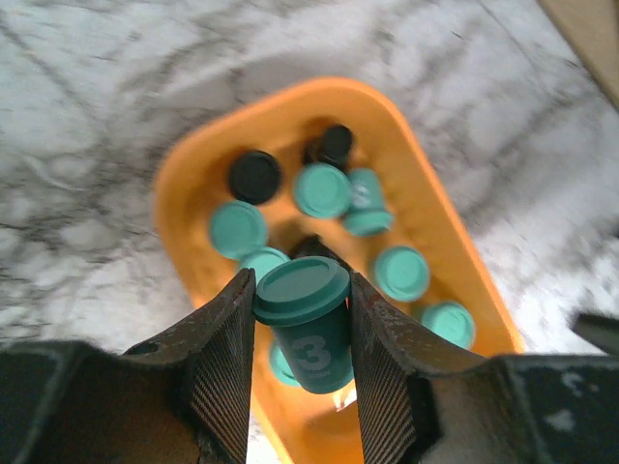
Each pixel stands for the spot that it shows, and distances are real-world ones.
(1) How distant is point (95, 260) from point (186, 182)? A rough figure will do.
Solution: roughly 90 mm
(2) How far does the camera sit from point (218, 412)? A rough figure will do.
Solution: roughly 82 mm
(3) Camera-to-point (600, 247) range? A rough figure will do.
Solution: roughly 335 mm
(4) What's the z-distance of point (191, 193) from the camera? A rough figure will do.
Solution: roughly 256 mm
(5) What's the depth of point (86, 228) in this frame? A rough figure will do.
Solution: roughly 260 mm
